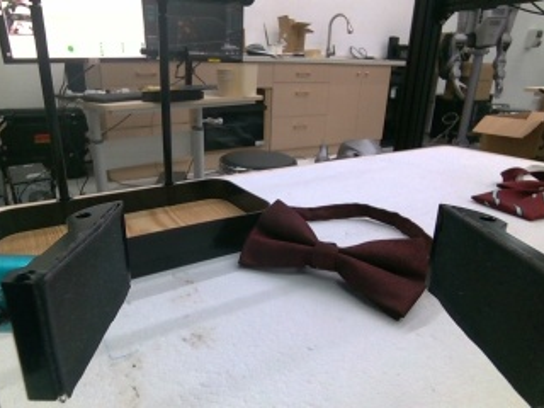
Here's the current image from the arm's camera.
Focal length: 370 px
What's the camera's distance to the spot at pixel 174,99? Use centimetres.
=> 145cm
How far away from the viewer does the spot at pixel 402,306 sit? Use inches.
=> 8in
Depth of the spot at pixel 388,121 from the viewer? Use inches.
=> 148in
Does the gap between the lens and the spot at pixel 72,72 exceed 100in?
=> no
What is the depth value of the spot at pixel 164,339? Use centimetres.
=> 19cm
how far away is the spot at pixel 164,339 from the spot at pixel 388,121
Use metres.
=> 3.88m
